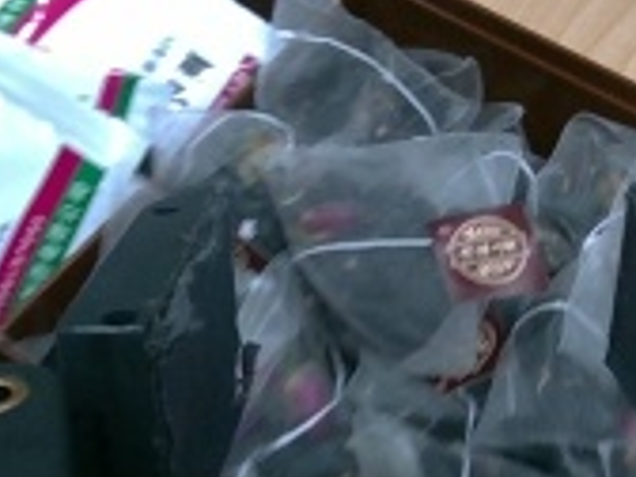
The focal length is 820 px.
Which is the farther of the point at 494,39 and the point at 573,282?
the point at 494,39

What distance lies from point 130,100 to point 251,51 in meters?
0.04

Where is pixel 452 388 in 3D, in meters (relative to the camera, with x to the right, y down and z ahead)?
(0.026, 0.029, 0.156)

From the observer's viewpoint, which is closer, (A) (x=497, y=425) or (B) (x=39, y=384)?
(B) (x=39, y=384)

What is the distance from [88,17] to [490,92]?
102mm

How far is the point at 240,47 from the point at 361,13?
1.27 inches

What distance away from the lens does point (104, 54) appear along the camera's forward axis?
207mm

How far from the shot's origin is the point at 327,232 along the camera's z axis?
16.9 cm

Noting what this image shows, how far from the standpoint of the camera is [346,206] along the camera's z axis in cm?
17.1

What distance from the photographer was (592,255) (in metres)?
0.17

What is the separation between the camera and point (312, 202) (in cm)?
17.3

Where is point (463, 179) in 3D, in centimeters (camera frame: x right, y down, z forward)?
(3.2, -1.3, 17.8)

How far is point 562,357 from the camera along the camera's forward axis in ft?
0.50

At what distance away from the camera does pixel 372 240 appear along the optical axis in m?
0.17

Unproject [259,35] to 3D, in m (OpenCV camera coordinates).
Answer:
(-0.015, -0.053, 0.218)

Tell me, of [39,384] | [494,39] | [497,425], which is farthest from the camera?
[494,39]

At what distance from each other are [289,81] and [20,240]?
2.74 inches

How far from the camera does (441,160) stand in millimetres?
180

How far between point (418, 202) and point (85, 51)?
0.305 ft

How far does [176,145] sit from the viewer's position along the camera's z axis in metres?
0.18

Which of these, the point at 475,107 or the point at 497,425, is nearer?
the point at 497,425

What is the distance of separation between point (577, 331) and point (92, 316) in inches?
4.15

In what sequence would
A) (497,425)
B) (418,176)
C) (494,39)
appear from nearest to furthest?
1. (497,425)
2. (418,176)
3. (494,39)
